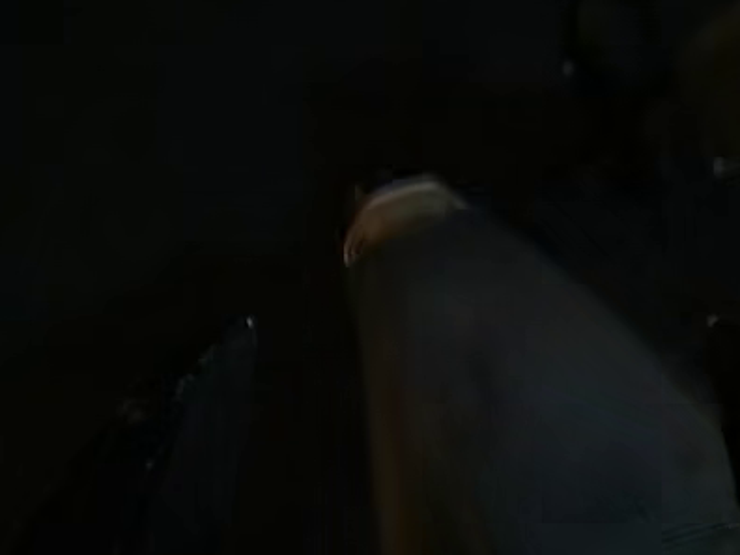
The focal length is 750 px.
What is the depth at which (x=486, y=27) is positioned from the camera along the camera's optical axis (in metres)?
0.553

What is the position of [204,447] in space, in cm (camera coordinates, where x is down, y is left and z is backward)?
(2.0, 1.9, -9.0)

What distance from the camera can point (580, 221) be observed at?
564 millimetres

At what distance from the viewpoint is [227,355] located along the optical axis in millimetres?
100

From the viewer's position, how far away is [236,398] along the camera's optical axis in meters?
0.103

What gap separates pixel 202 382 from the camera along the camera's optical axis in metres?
0.091

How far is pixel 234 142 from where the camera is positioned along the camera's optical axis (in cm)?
54.8

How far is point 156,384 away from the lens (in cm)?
8.9

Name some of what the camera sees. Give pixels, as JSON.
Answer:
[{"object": "dim cylinder", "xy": [535, 481]}]

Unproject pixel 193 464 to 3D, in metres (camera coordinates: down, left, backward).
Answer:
(0.021, 0.019, -0.086)

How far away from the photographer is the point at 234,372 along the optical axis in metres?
0.102
